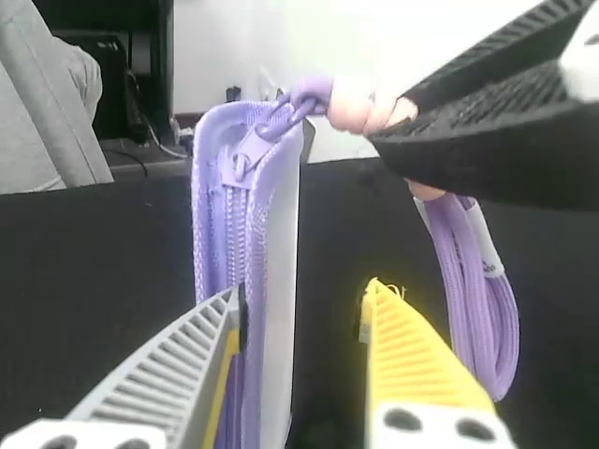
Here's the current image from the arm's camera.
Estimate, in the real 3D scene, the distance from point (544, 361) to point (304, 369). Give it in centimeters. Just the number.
20.9
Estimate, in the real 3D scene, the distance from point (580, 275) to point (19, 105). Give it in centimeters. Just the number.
63.4
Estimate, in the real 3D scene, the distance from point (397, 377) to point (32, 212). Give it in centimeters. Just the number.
38.4
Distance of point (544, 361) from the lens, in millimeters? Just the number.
361
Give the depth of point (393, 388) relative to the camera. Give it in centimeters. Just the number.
9.3
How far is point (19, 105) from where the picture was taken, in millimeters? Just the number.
476
